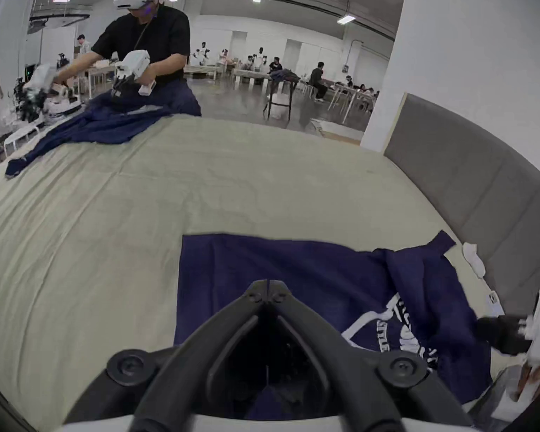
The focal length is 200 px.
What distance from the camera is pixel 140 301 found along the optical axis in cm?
22.4

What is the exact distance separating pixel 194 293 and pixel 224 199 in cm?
22.4

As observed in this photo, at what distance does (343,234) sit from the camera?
0.414 metres

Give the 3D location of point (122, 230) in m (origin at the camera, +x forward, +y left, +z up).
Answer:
(0.298, 0.265, -0.031)

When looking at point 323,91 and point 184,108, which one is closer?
point 184,108

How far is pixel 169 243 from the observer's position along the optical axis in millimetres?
308

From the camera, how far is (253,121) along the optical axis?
2515 millimetres

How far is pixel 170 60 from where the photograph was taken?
747mm

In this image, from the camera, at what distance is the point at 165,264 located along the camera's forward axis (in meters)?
0.277

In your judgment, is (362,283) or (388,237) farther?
(388,237)

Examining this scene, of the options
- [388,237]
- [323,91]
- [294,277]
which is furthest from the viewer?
[323,91]

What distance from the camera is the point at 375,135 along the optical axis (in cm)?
123.9

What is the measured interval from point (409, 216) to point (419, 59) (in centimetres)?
102.5

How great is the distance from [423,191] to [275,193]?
0.696 meters

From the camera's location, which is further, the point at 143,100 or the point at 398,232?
the point at 143,100

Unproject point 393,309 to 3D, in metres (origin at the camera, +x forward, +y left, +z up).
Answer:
(0.280, -0.211, -0.165)

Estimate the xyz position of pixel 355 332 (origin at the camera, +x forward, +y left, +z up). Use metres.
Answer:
(0.247, -0.124, -0.174)

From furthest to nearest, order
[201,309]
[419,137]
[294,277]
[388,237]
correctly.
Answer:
[419,137] → [388,237] → [294,277] → [201,309]

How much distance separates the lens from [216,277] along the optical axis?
0.901 ft

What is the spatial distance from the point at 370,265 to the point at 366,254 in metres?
0.027

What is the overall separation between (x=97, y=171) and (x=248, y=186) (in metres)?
0.419

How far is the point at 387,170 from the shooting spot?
0.792 m

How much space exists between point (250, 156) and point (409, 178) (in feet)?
2.458
